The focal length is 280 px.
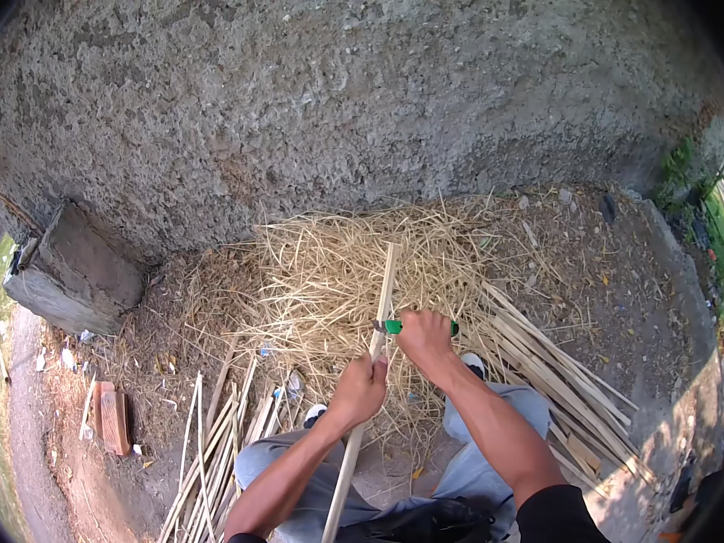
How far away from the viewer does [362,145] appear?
2.622 ft

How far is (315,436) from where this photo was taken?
30.7 cm

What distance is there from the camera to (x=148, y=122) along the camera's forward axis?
516 millimetres

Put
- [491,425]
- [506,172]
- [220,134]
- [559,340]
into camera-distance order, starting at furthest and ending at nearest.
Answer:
[506,172], [559,340], [220,134], [491,425]

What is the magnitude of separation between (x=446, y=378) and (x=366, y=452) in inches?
21.50

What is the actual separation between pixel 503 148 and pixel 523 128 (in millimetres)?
119

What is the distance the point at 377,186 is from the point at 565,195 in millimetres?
935

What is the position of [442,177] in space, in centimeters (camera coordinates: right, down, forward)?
(29.9, -34.7, 96.5)

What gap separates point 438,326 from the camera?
0.42m

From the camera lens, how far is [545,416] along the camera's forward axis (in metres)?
0.34

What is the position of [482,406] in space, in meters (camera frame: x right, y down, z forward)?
(0.170, 0.187, 0.330)

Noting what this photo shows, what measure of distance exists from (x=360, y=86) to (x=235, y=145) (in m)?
0.39

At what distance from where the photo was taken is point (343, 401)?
1.081 ft

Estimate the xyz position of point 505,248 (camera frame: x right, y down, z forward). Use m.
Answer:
(0.560, -0.088, 0.989)

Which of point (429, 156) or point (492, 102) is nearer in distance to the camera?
point (492, 102)

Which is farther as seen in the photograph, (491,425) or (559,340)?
(559,340)

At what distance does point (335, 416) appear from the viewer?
1.040 feet

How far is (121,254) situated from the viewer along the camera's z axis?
85.0 cm

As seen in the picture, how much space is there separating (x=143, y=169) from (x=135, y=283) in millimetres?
567

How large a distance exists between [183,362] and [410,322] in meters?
0.91

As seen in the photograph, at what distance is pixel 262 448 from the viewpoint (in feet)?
1.20

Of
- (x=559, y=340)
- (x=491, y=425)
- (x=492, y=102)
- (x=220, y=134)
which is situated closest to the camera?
(x=491, y=425)
